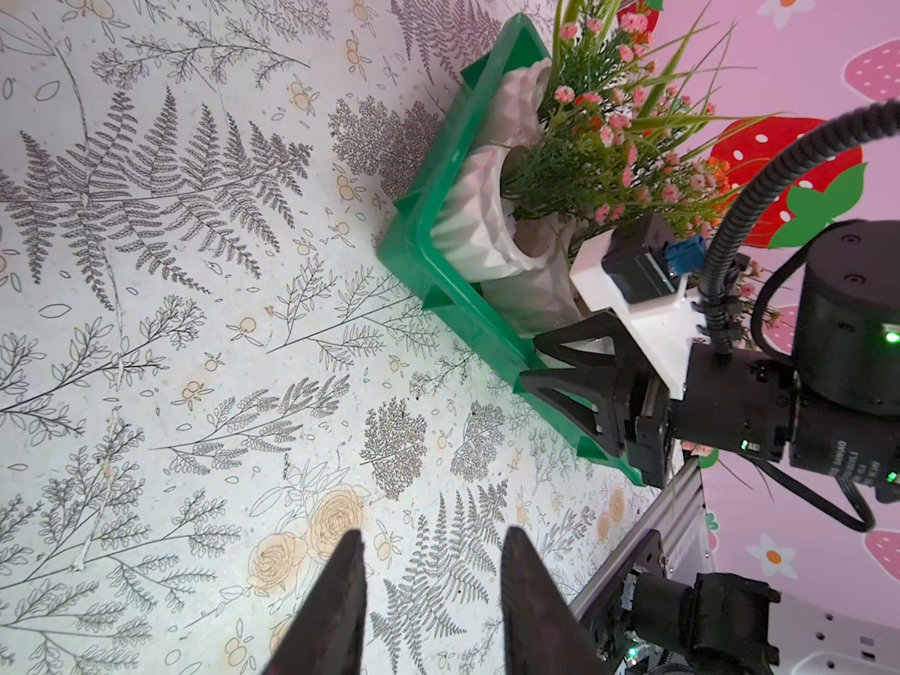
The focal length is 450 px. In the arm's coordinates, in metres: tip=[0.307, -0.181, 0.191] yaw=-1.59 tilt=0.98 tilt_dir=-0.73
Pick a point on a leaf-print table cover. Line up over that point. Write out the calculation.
Leaf-print table cover: at (141, 384)
Where the gripper would land: (188, 456)
Offset right in the picture: about -0.024 m
Offset up in the picture: about 0.033 m
Picture right, in the arm's axes = (cos(yaw), sin(yaw)) = (cos(-1.59), sin(-1.59)) = (-0.019, -1.000)
Picture up, in the arm's axes = (-sin(yaw), cos(yaw)) = (1.000, -0.019)
Move = offset right * picture right + offset up * picture up = -0.024 * (-0.019, -1.000) + 0.033 * (1.000, -0.019) = (0.033, 0.023) m
New position = tip + move = (0.307, -0.181) + (0.033, 0.023) = (0.340, -0.158) m
Distance to move = sqrt(0.033^2 + 0.023^2) = 0.040 m
Already lined up (within 0.02 m)? 0.040 >= 0.02, so no
